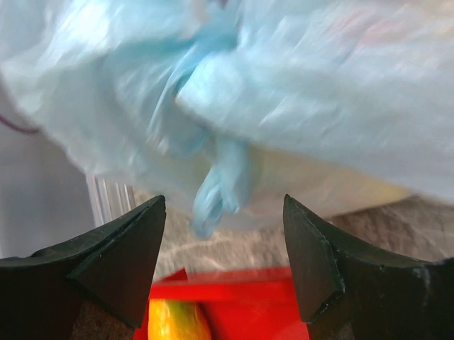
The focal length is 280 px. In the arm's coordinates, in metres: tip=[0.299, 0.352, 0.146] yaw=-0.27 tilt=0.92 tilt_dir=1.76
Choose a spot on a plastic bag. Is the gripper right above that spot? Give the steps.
Plastic bag: pixel (149, 83)
Spot straight below the gripper: (300, 178)
Error right in the picture: about 0.001 m
Error up in the picture: about 0.053 m
Picture right, in the arm's axes = (cos(yaw), sin(yaw)) = (cos(-0.27), sin(-0.27)) = (0.964, -0.267)
Picture up, in the arm's axes = (-sin(yaw), cos(yaw)) = (0.267, 0.964)
Move = error right * picture right + error up * picture up = 0.001 * (0.964, -0.267) + 0.053 * (0.267, 0.964) = (0.015, 0.051) m
Goal = tip + move = (0.299, 0.352) + (0.015, 0.051) = (0.314, 0.403) m
Distance to move = sqrt(0.015^2 + 0.051^2) = 0.053 m
Lined up (within 0.02 m)? 0.053 >= 0.02, so no
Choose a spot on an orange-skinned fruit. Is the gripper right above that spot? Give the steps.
Orange-skinned fruit: pixel (174, 320)
Spot straight below the gripper: (300, 178)
Error right in the picture: about -0.117 m
Error up in the picture: about -0.154 m
Picture right, in the arm's axes = (cos(yaw), sin(yaw)) = (cos(-0.27), sin(-0.27)) = (0.964, -0.267)
Picture up, in the arm's axes = (-sin(yaw), cos(yaw)) = (0.267, 0.964)
Move = error right * picture right + error up * picture up = -0.117 * (0.964, -0.267) + (-0.154) * (0.267, 0.964) = (-0.154, -0.117) m
Goal = tip + move = (0.299, 0.352) + (-0.154, -0.117) = (0.145, 0.235) m
Distance to move = sqrt((-0.154)^2 + (-0.117)^2) = 0.193 m
Lined up (within 0.02 m)? 0.193 >= 0.02, so no
